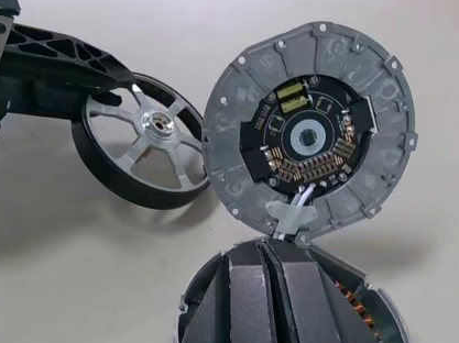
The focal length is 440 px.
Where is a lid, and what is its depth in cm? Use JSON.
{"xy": [309, 137], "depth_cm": 18.4}
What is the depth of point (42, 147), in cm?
25.8
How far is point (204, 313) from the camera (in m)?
0.075
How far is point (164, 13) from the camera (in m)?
0.401
